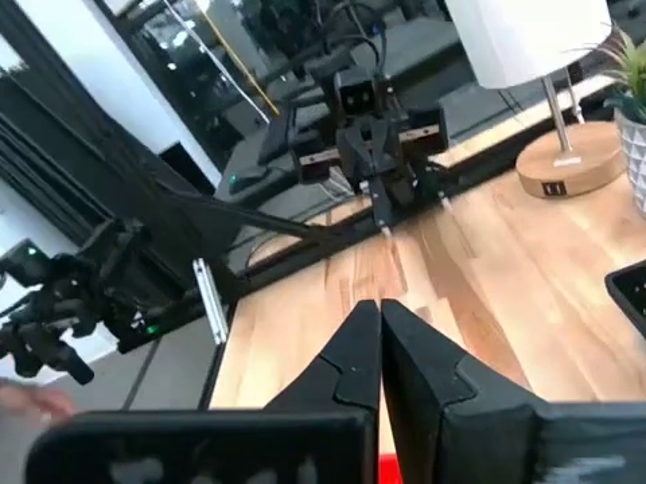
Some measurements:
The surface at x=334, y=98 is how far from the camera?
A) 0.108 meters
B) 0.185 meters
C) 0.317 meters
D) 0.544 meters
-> D)
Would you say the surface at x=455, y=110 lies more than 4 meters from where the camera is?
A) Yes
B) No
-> B)
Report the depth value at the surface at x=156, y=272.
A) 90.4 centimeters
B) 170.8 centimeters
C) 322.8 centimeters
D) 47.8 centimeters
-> C)
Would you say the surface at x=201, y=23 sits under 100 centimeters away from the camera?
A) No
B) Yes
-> A)
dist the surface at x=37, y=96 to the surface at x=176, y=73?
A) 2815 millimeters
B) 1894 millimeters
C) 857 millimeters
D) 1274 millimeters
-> D)
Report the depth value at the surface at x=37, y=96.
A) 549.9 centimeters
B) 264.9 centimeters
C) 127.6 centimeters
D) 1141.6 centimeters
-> B)
